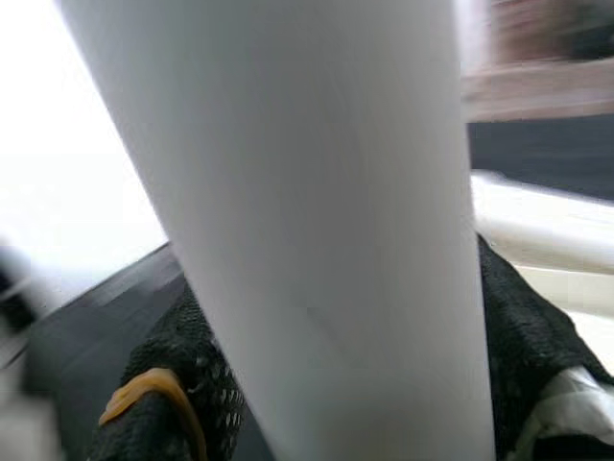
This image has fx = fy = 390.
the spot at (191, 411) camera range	0.061 meters.
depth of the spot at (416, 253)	0.055 meters.
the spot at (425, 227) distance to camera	0.054 meters.
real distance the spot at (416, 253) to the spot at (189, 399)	0.043 meters.
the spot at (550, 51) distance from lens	0.912 meters.
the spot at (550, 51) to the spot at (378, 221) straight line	1.110 meters.
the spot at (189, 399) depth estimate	0.061 meters.
